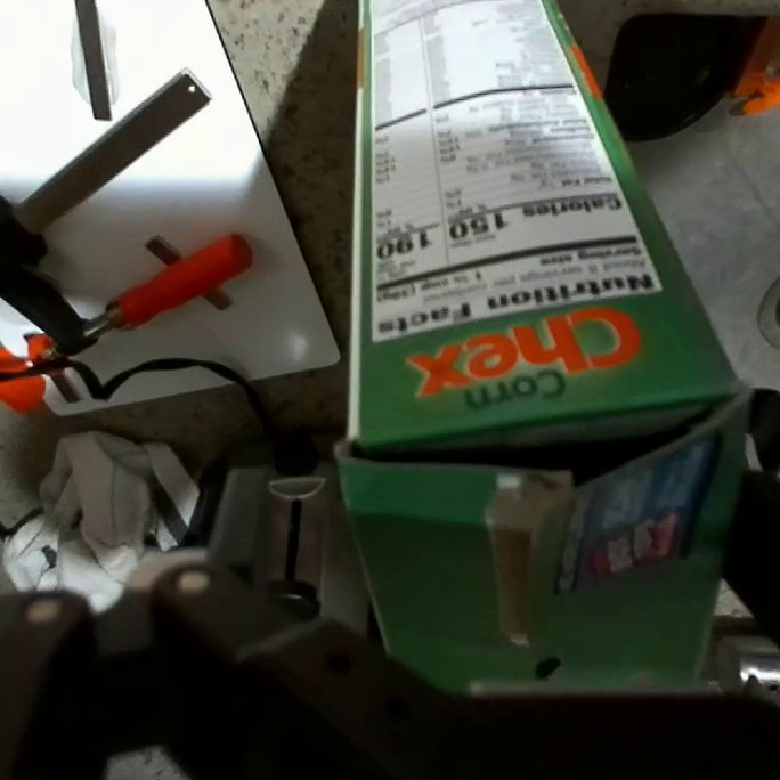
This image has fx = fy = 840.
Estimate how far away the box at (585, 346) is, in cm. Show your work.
True size ≈ 6.2 cm
Edges: (352, 335), (722, 353)
Apparent size = √((722 - 352)² + (353 - 335)²) = 370 px
Distance = focal length · true size / apparent size = 840 · 6.2 / 370 = 14.1 cm
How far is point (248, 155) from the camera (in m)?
0.413
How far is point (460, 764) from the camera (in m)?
0.074
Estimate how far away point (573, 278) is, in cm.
14.9
